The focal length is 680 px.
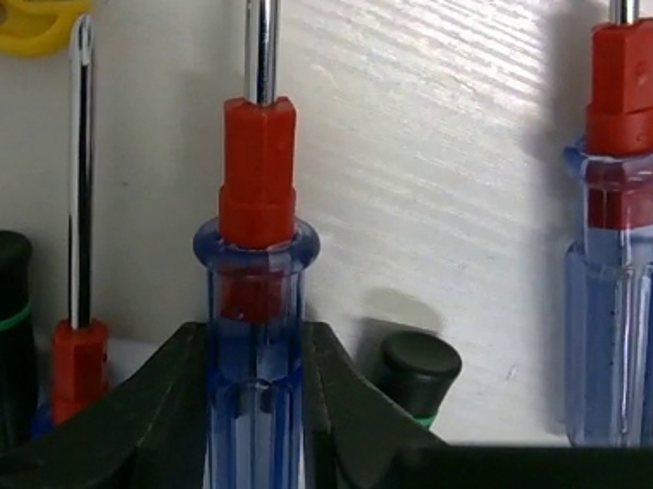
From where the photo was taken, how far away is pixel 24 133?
123 mm

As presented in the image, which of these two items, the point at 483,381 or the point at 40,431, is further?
the point at 483,381

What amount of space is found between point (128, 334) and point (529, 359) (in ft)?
0.30

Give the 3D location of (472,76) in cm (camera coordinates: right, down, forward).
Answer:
(2.7, -3.2, 13.0)

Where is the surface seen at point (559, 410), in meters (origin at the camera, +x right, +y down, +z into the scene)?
(0.056, 0.040, 0.166)

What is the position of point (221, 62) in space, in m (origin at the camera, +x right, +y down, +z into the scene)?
(-0.019, -0.033, 0.123)

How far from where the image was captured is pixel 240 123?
11.6 cm

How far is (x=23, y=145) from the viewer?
0.12 meters

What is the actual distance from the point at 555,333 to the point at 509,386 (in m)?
0.02

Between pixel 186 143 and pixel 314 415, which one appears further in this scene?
pixel 186 143

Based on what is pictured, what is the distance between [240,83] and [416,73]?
3.3 cm

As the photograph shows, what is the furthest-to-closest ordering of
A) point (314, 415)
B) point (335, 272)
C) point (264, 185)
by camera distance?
point (335, 272), point (264, 185), point (314, 415)

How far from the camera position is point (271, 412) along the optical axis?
134 mm

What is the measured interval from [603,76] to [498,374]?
2.81 inches

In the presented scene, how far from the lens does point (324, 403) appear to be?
0.10 m

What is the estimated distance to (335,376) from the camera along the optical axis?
4.26 inches

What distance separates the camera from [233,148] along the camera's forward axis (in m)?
0.12

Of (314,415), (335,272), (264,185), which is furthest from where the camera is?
(335,272)

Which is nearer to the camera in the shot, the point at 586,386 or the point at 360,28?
the point at 360,28

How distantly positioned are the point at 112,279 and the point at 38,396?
3.3cm

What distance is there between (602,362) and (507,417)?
30 millimetres

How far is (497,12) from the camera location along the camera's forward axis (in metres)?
0.13

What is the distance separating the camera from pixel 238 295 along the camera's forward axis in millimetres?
126
